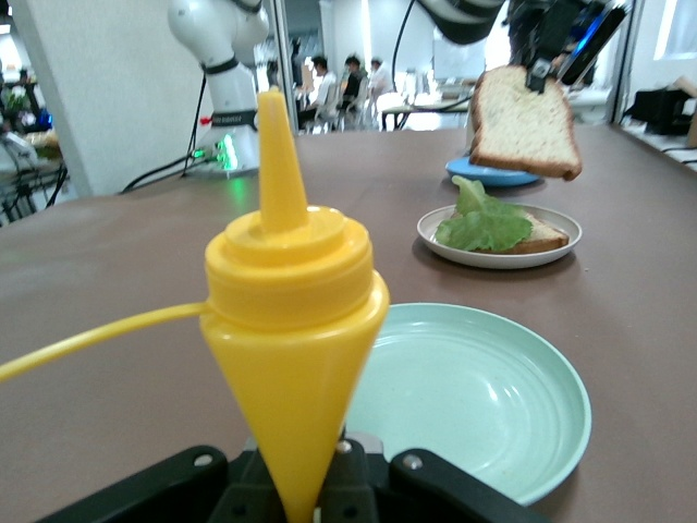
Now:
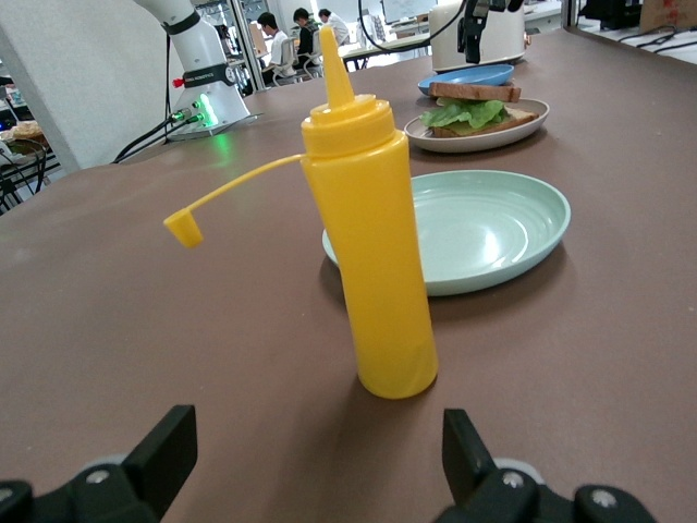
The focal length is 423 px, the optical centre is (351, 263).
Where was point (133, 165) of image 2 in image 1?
[137, 201]
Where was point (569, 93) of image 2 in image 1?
[605, 208]
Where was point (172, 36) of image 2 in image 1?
[208, 76]
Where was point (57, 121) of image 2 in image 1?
[77, 141]
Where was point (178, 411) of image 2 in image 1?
on the gripper
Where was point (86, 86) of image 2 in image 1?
[116, 110]
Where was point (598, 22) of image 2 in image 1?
[644, 124]
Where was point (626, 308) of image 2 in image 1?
out of view
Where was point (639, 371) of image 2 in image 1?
out of view
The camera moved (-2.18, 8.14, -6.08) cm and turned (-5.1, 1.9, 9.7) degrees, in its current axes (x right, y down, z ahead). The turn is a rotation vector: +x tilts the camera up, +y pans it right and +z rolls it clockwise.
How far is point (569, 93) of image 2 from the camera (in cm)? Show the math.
In image 1: (605, 208)
Lens distortion: small
Corrected for the turn = (605, 208) rotated by (5.1, -1.9, -9.7) degrees = (575, 130)
Parallax in y = 130 - 93 = 37 px
Pixels from centre = 130 - 263 = -133 px
Depth = (focal length * move down - pixels from centre * move ahead) / parallax = (423 * 8.14 - (-133) * (-6.08)) / 37 = (3443.22 - 808.64) / 37 = 2634.58 / 37 = 71.2 cm
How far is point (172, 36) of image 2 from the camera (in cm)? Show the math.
In image 1: (208, 76)
Lens distortion: small
Corrected for the turn = (208, 76) rotated by (5.1, -1.9, -9.7) degrees = (151, 56)
Parallax in x = 151 - 172 = -21 px
Pixels from centre = 151 - 351 = -200 px
Depth = (focal length * move right - pixels from centre * move ahead) / parallax = (423 * (-2.18) - (-200) * (-6.08)) / (-21) = (-922.14 - 1216) / (-21) = -2138.14 / (-21) = 101.8 cm
